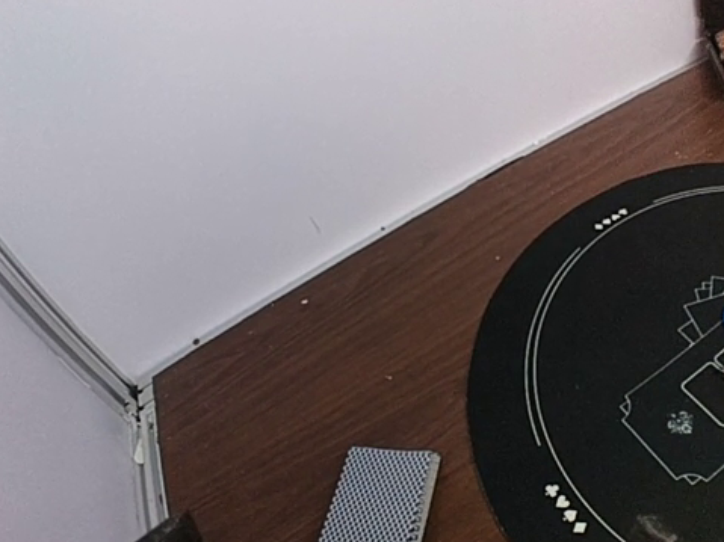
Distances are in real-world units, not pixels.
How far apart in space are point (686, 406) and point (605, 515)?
96 mm

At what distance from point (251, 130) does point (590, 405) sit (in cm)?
40.7

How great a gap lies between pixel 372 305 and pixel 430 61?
27.8 cm

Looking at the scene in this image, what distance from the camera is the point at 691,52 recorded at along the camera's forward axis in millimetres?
646

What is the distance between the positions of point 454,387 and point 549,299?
112mm

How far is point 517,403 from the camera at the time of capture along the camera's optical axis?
348 mm

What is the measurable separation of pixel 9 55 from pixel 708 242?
66.6cm

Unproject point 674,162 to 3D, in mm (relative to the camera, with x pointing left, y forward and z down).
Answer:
(-340, 477, -124)

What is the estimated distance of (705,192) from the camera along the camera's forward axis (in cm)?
42.3

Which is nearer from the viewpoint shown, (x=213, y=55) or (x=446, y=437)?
(x=446, y=437)

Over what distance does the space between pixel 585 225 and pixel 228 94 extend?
37.4 cm

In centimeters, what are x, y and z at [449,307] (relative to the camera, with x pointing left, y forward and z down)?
(-7.9, 45.1, 3.3)

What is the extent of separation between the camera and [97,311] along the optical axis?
1.737ft

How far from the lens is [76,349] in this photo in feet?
1.69

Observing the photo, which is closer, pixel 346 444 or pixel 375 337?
pixel 346 444

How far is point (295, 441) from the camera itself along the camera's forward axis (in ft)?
1.32

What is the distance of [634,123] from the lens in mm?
564

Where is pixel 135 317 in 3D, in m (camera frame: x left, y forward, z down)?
(0.263, 0.550, 0.052)

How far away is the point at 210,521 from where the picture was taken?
1.217 ft

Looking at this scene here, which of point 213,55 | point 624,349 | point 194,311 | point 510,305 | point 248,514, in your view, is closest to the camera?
point 624,349

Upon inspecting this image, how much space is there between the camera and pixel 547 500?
11.17 inches

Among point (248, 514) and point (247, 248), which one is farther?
point (247, 248)

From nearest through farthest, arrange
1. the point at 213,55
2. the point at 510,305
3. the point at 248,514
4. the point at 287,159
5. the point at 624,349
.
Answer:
the point at 624,349, the point at 248,514, the point at 510,305, the point at 213,55, the point at 287,159
